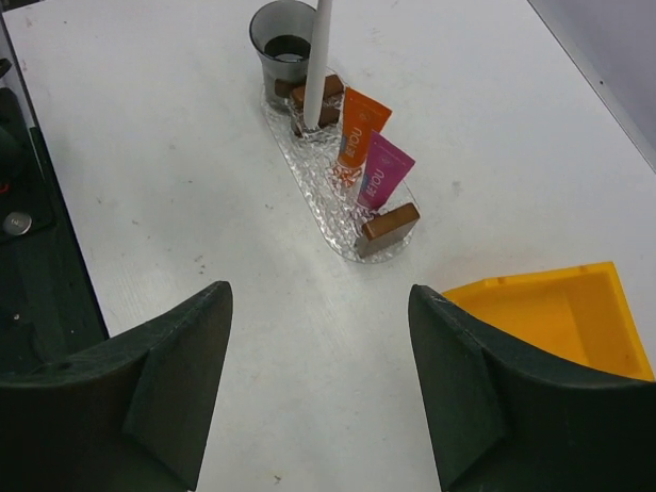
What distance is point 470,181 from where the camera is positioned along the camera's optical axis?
529 millimetres

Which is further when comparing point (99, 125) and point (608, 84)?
point (608, 84)

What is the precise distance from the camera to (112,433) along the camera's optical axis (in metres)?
0.067

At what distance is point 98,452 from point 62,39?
0.661 meters

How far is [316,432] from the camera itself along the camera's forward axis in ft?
1.429

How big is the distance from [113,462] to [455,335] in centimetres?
7.3

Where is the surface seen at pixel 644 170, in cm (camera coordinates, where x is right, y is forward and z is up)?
(41.9, 54.8, 9.9)

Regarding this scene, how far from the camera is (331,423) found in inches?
17.29

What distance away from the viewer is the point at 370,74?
0.565 meters

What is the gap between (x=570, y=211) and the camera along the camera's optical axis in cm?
52.6

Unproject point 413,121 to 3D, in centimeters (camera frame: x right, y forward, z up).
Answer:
(11.3, 54.9, 16.3)

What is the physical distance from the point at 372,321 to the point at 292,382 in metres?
0.110

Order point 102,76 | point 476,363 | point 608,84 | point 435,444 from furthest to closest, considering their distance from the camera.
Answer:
point 608,84 → point 102,76 → point 435,444 → point 476,363

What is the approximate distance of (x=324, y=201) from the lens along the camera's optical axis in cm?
50.5

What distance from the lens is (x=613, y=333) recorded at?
1.395ft

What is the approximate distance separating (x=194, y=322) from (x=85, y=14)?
0.644 metres

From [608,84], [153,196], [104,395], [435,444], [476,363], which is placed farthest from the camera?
[608,84]

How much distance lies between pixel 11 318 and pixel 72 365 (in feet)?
1.563

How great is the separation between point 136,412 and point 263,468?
0.399 metres

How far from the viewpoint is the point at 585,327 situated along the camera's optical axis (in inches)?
18.37

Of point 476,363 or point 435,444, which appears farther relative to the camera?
point 435,444

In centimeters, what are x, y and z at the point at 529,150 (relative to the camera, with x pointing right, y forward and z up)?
(26.5, 54.7, 12.5)

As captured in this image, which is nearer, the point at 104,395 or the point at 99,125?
the point at 104,395
